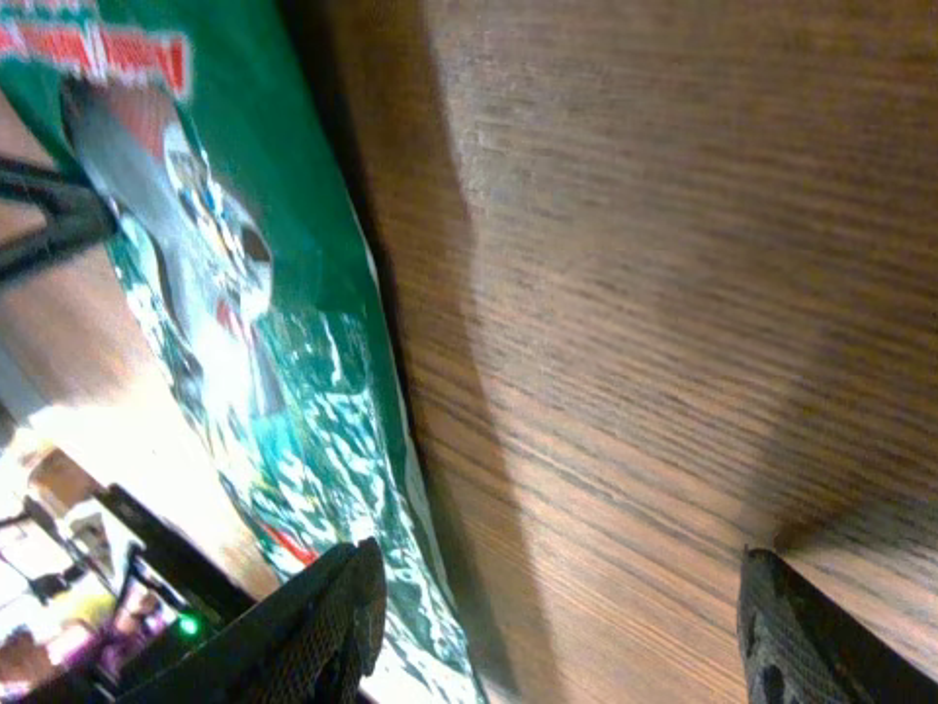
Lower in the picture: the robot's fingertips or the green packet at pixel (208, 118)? the robot's fingertips
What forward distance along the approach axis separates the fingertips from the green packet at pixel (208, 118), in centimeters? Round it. 4
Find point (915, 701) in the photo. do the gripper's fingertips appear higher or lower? higher
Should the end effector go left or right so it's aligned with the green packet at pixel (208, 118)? left
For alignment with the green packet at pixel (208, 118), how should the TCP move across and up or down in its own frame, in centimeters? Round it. left: 6, then up: 6
